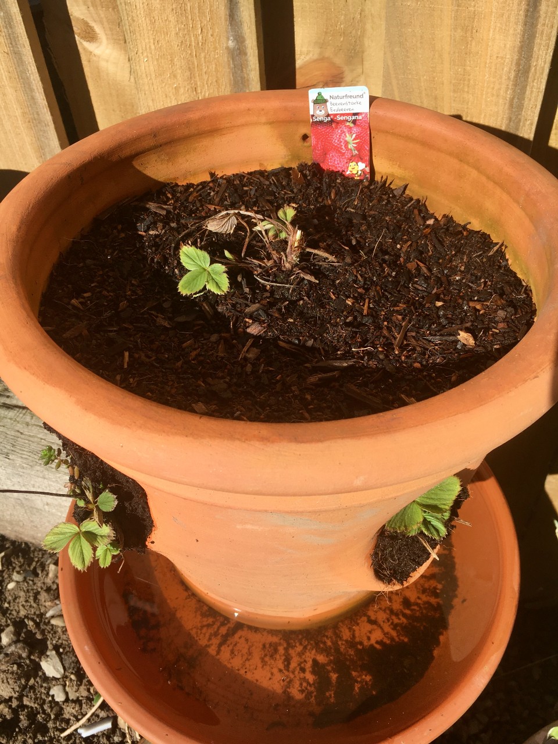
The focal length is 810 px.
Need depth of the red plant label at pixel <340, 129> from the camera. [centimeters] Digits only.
66.8

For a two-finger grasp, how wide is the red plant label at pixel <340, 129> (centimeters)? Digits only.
4.8

